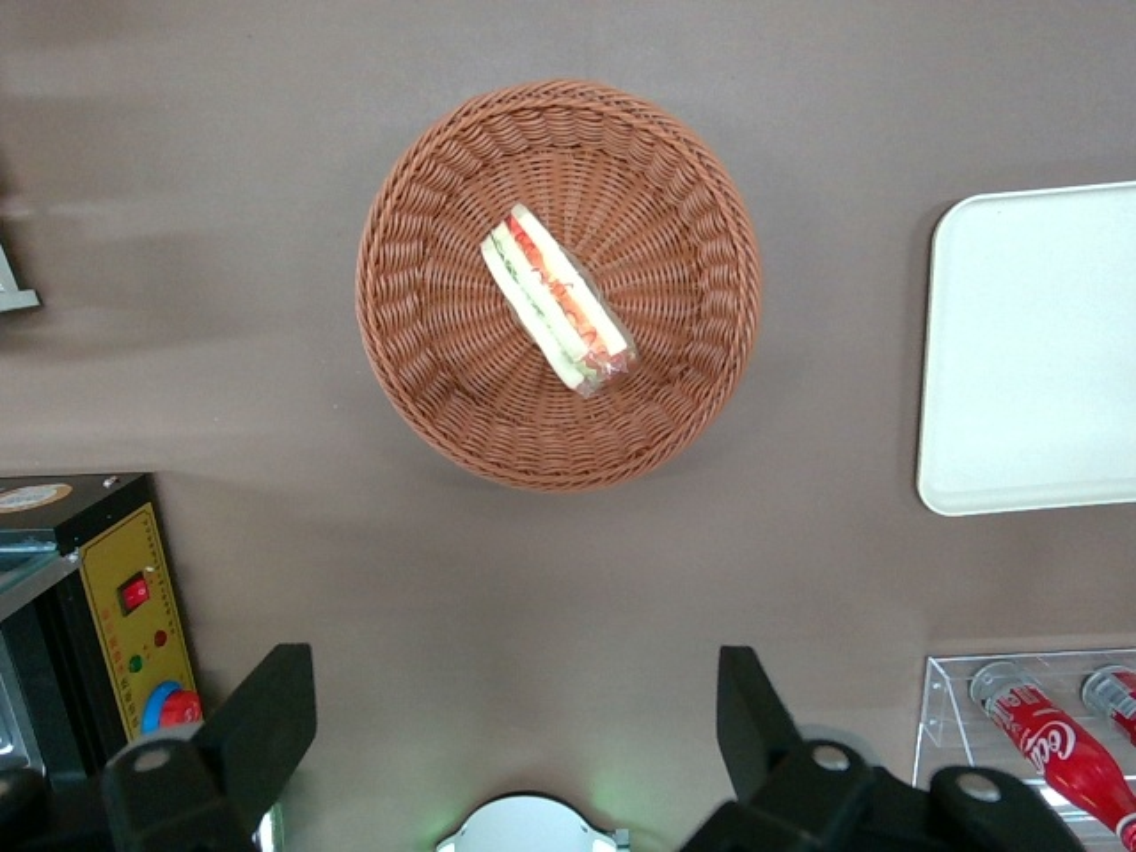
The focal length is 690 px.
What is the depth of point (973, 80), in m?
0.50
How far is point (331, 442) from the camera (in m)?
0.59
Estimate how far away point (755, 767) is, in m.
0.12
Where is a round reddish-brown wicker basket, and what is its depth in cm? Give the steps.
Location: (616, 178)
Edge pixels: (415, 143), (701, 429)
Size in pixels = sqrt((701 - 415)**2 + (429 - 143)**2) = 404 px
Actual size ~ 28.8 cm
Depth = focal length * actual size / size in pixels = 690 * 28.8 / 404 = 49.2 cm
